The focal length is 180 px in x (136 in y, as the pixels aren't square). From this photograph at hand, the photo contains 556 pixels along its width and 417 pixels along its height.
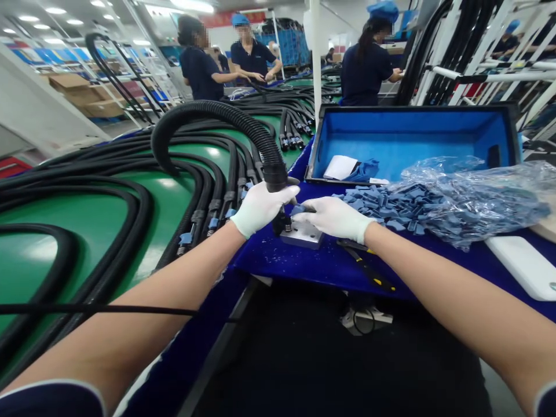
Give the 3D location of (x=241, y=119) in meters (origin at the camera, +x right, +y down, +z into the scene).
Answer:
(-0.054, -0.182, 0.295)

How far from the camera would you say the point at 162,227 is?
27.06 inches

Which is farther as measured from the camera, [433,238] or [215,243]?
[433,238]

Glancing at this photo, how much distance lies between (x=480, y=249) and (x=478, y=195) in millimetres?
157

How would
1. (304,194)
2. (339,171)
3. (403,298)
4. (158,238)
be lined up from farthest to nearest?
(339,171), (158,238), (304,194), (403,298)

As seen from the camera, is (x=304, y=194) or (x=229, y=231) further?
(x=304, y=194)

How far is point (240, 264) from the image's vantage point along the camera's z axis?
425 mm

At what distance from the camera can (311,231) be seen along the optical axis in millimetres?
393

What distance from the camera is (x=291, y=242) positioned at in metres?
0.43

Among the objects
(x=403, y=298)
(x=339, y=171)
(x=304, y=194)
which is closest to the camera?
(x=403, y=298)

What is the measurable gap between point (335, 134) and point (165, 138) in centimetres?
63.5

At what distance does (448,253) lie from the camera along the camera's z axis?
1.140 feet

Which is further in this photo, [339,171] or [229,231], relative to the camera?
[339,171]

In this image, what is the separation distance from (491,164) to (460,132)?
0.25 meters

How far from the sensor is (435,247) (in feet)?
1.19

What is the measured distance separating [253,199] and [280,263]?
19.8cm

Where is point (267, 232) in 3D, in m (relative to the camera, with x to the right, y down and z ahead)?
(-0.022, 0.081, 0.473)

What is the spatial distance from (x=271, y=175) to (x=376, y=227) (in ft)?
0.68

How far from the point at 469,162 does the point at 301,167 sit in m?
0.64

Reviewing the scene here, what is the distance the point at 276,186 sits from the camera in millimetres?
337

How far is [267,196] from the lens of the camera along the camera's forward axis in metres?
0.33

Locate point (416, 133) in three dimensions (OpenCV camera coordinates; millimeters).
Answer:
(578, -418, 667)

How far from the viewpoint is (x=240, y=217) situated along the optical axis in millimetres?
330
